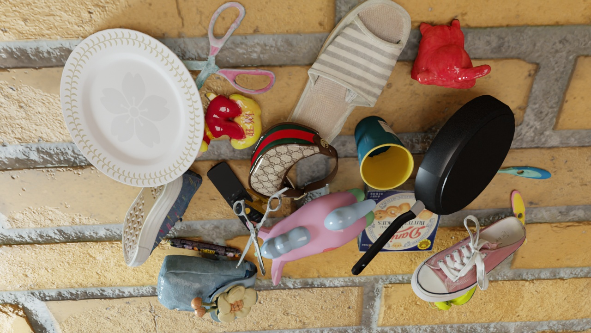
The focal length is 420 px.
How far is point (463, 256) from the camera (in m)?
0.738
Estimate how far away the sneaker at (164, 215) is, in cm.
75.9
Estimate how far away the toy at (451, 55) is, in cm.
59.6
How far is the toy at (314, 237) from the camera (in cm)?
72.0
